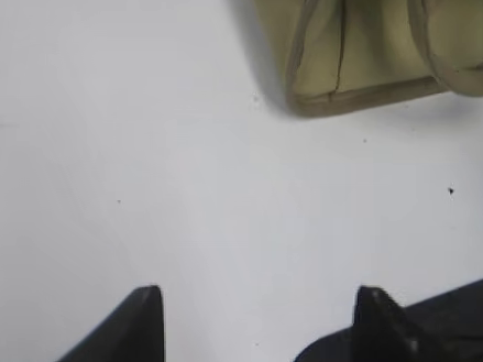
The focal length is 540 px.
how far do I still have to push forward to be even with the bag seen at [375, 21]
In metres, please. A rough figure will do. 0.28 metres more.
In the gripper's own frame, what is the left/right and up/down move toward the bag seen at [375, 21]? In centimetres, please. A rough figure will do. The gripper should go 8 centimetres to the right and 5 centimetres up.
